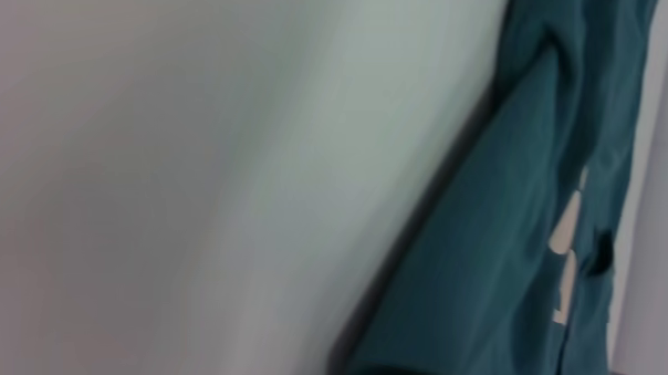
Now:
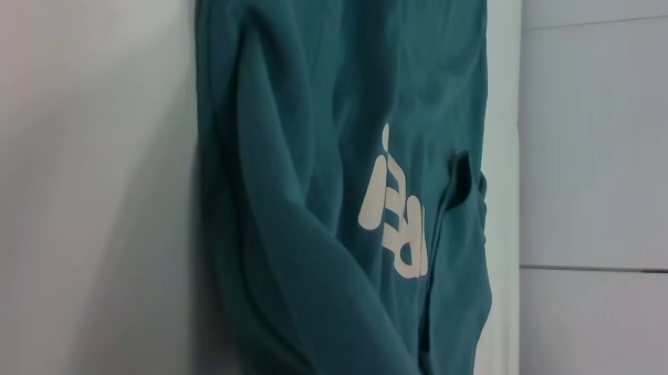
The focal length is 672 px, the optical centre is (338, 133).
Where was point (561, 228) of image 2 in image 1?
[659, 345]
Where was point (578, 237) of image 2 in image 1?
out of view
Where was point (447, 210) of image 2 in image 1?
[587, 276]
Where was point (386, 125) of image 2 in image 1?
[586, 168]
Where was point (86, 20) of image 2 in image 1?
[466, 3]
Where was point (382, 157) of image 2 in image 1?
[577, 193]
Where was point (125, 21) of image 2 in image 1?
[478, 12]
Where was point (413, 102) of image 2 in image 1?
[595, 160]
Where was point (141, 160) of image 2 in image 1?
[463, 118]
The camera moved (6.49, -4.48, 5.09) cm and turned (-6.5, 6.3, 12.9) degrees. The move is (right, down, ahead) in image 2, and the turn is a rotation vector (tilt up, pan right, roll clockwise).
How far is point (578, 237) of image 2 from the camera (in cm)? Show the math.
Same point in image 1: out of view, so can't triangulate
Estimated depth ≈ 95.0 cm
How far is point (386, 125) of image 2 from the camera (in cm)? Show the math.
Same point in image 1: (586, 168)
Lens distortion: small
With the camera's turn undone = (586, 168) rotated by (6.5, -6.3, -12.9) degrees = (500, 46)
Disparity in x = 500 - 386 = 114 px
Pixels from centre = 500 - 338 = 162 px
Depth = (focal length × move right - pixels from centre × move ahead) / disparity = (672 × 6.49 - 162 × 5.09) / 114 = (4361.28 - 824.58) / 114 = 3536.7 / 114 = 31.0 cm
